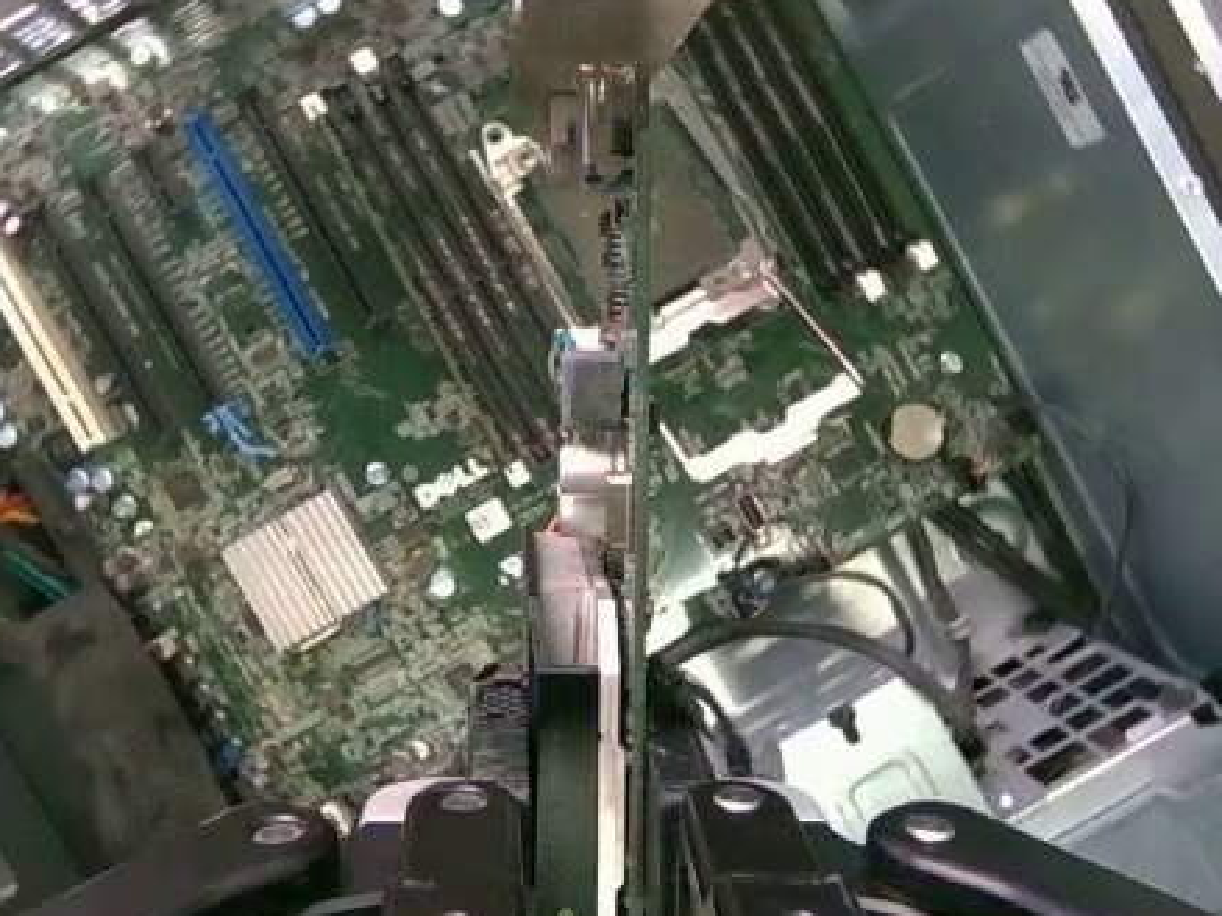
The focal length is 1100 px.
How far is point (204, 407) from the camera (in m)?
0.377
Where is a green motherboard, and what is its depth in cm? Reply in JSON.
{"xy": [338, 399], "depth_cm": 38.0}
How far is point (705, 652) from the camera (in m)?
0.382
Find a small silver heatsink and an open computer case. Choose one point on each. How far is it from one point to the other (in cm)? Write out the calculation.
Small silver heatsink: at (302, 563), depth ~ 37.5 cm
Open computer case: at (1201, 346), depth ~ 25.8 cm
Offset in the image plane ~ 24.7 cm
Depth offset = 37.5 - 25.8 = 11.7 cm
Straight-line distance = sqrt(offset in the image plane**2 + depth offset**2) = sqrt(24.7**2 + 11.7**2) = 27.3 cm
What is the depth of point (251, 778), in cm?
38.1
